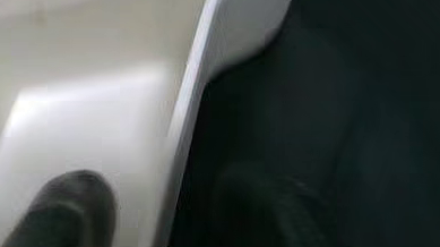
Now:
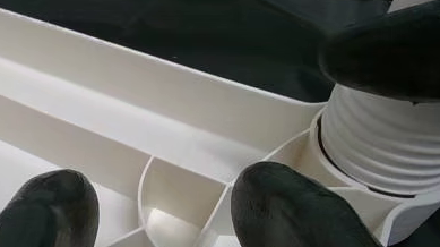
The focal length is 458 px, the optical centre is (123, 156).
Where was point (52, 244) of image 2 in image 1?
on the gripper
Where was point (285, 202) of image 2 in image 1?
on the gripper
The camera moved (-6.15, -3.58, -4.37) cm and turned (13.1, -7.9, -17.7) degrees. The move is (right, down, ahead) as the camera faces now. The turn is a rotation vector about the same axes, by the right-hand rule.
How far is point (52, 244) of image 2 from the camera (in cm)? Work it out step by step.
In image 1: it moves with the camera, so can't triangulate
Depth by eye ≈ 6.9 cm
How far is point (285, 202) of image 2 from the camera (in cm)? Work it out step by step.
In image 1: it moves with the camera, so can't triangulate
Depth by eye ≈ 7.9 cm
